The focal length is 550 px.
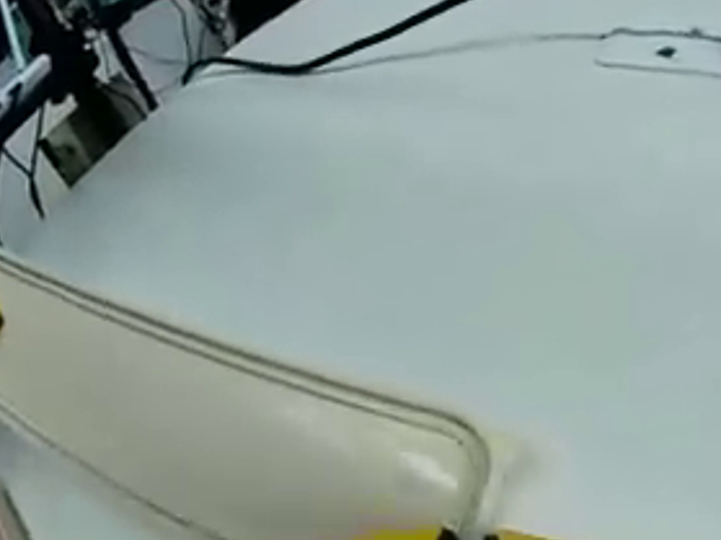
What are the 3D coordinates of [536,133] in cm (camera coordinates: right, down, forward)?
(7.7, -6.2, 22.9)

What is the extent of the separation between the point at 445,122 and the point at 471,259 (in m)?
0.105

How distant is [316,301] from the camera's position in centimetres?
20.9

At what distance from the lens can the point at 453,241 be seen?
0.201 meters

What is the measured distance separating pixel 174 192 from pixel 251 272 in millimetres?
145

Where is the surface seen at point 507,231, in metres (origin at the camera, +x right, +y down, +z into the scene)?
(0.053, -0.014, 0.192)

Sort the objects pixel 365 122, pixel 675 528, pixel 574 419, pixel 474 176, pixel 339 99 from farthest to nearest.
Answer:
pixel 339 99 > pixel 365 122 > pixel 474 176 > pixel 574 419 > pixel 675 528

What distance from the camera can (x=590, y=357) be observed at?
14.2cm

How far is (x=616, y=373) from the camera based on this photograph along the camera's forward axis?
0.441 feet

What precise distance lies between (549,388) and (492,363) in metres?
0.020

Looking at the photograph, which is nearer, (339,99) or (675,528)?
(675,528)

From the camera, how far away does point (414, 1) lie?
1.459ft

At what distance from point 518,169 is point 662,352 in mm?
108

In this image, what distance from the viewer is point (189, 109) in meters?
0.480

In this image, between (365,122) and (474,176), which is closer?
(474,176)

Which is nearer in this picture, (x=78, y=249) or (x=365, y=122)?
(x=365, y=122)

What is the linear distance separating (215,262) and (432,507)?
17.7 centimetres

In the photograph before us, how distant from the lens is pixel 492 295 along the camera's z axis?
173 mm

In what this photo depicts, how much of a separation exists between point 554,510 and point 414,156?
0.586 feet

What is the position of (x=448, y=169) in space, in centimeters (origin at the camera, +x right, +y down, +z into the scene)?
(3.8, -4.4, 23.5)

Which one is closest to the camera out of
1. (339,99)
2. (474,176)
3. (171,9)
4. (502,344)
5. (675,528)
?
(675,528)

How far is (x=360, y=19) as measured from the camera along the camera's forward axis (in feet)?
1.517

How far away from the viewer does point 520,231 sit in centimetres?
18.9
